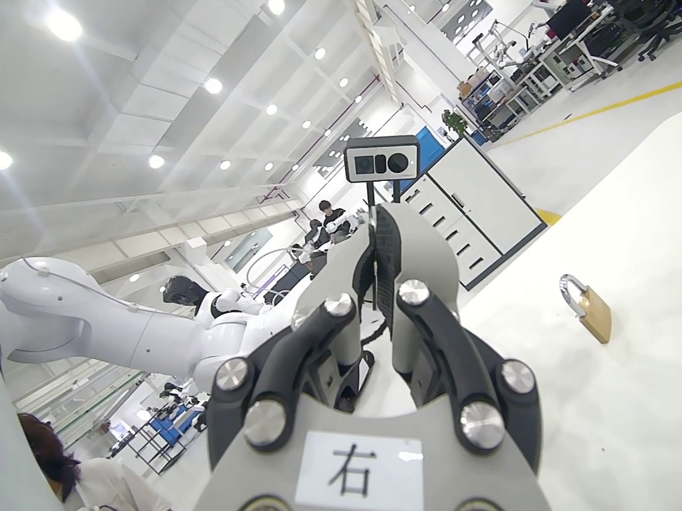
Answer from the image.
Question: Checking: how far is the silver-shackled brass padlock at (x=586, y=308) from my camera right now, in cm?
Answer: 26.6cm

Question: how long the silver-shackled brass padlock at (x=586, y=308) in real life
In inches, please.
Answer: 2.5in

